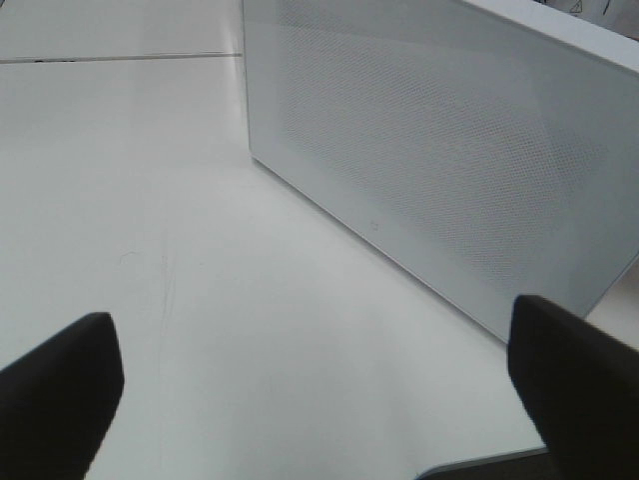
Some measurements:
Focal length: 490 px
closer one? the microwave door located at (449, 150) / the spot at pixel (353, 251)
Reply in plain English. The microwave door located at (449, 150) sits closer.
closer one? the spot at pixel (496, 250) / the spot at pixel (511, 75)
Reply in plain English. The spot at pixel (511, 75) sits closer.
closer one? the spot at pixel (84, 99) / the spot at pixel (277, 229)
Reply in plain English. The spot at pixel (277, 229) sits closer.
closer one? the spot at pixel (636, 324) / the spot at pixel (490, 213)
Reply in plain English. The spot at pixel (490, 213) sits closer.
Please give distance of the microwave door located at (449, 150) from the spot at pixel (84, 99). Reply in plain English. It comes to 0.488 m.
How much distance lies between the spot at pixel (490, 213) and the spot at pixel (496, 250), point to point? Reply in plain English. Estimated: 0.032 m.
need distance the spot at pixel (636, 324) to the spot at pixel (511, 75)
Reply in plain English. Somewhere around 0.294 m.
